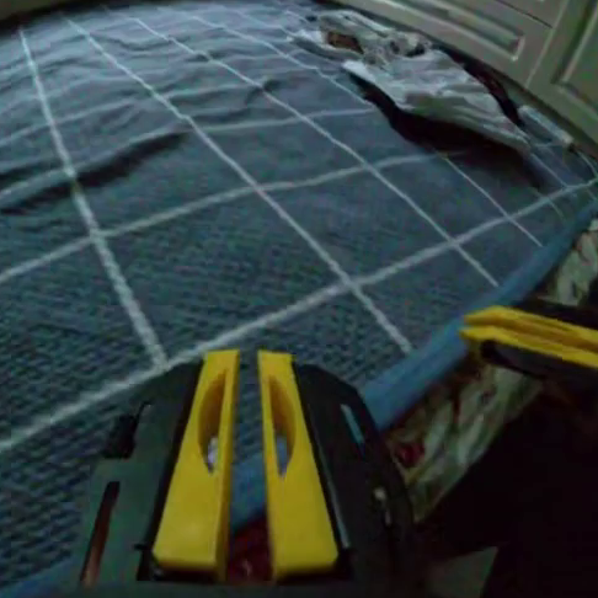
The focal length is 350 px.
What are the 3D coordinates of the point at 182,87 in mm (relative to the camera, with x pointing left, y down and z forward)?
(208, -418, 592)

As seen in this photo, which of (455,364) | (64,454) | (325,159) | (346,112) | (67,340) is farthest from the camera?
(346,112)

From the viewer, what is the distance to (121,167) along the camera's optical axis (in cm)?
39.2

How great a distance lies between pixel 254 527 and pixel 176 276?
0.722 ft

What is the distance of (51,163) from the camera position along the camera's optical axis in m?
0.384

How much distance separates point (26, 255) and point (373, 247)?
1.201 feet

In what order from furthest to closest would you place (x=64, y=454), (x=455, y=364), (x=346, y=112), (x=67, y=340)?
(x=346, y=112) > (x=455, y=364) > (x=67, y=340) > (x=64, y=454)

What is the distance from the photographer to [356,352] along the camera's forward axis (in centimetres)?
29.8

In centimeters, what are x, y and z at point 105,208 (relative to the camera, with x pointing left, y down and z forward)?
(20.7, -10.6, 33.9)

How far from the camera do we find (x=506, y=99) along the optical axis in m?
0.890

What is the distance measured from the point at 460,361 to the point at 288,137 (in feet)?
1.332

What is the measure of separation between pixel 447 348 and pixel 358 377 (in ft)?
0.344

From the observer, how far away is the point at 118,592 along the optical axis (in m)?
0.038

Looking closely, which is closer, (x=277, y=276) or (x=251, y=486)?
(x=251, y=486)

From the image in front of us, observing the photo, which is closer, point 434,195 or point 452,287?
point 452,287

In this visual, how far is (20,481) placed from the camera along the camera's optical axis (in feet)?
0.514

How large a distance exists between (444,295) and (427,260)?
53 millimetres

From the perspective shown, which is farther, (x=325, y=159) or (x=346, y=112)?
(x=346, y=112)

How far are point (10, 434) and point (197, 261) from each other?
22.0cm

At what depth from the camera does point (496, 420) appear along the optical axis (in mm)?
310

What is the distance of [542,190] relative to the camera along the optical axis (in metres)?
0.661

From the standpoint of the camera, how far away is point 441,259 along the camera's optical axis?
411 millimetres

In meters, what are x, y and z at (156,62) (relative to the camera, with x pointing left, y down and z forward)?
(0.306, -0.569, 0.678)
